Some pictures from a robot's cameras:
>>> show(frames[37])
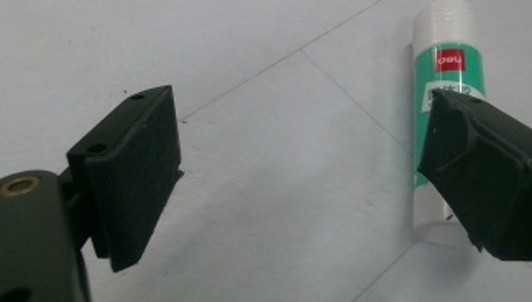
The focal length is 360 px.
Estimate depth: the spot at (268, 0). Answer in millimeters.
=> 178 mm
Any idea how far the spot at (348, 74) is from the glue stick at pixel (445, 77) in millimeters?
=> 43 mm
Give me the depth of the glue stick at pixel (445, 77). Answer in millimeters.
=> 125 mm
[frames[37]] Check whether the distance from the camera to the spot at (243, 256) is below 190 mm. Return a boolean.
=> True
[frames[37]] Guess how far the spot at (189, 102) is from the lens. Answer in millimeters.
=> 150 mm
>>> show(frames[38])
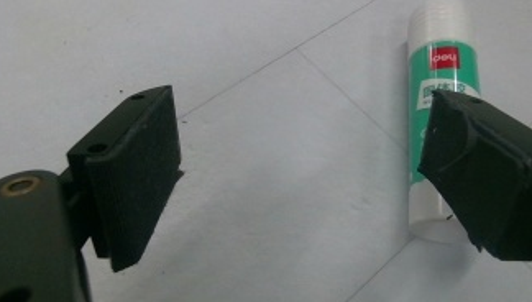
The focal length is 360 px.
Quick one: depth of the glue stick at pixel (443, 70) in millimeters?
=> 126 mm
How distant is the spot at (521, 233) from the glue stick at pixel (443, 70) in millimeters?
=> 71 mm
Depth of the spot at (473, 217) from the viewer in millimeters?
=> 83 mm
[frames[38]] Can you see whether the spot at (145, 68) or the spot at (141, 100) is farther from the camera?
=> The spot at (145, 68)
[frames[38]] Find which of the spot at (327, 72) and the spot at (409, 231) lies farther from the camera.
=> The spot at (327, 72)
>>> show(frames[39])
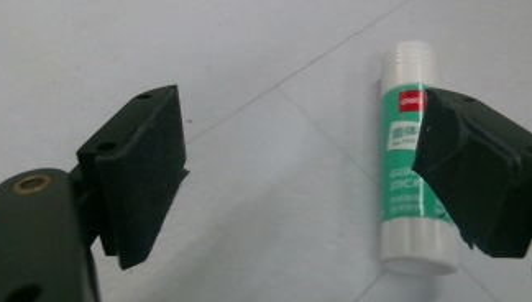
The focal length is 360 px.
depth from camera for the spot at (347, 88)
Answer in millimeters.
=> 174 mm
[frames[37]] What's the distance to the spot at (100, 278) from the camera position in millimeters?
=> 119 mm
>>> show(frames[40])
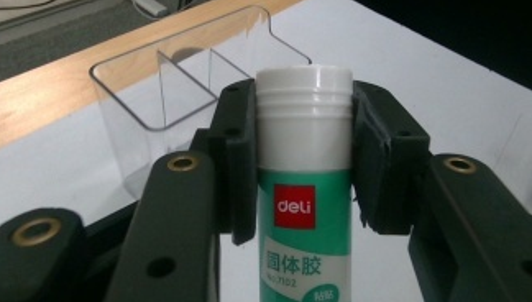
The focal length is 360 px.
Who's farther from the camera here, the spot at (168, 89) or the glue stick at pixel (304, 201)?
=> The spot at (168, 89)
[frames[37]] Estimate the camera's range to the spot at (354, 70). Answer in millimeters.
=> 158 mm
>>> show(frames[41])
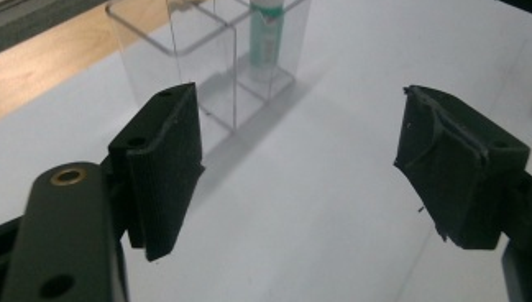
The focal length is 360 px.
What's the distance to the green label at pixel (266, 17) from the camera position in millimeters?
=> 226 mm
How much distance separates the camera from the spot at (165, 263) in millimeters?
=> 217 mm
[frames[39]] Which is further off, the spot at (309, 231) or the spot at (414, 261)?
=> The spot at (309, 231)
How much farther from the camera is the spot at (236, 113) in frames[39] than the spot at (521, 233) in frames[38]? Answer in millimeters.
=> 93 mm
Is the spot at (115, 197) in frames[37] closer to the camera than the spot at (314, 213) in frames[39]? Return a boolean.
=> True
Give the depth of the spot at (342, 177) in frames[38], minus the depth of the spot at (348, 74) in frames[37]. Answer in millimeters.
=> -22 mm
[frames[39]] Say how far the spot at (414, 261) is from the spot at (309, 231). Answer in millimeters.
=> 40 mm
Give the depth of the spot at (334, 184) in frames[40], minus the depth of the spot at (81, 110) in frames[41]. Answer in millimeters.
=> -192 mm
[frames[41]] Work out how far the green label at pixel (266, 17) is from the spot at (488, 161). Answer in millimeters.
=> 181 mm
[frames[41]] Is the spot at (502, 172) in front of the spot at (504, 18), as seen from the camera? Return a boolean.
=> True
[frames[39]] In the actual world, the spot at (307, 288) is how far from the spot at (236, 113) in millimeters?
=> 81 mm
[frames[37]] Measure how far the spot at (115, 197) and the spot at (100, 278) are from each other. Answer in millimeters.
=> 60 mm
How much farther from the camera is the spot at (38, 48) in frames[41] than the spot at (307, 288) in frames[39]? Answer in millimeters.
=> 219 mm
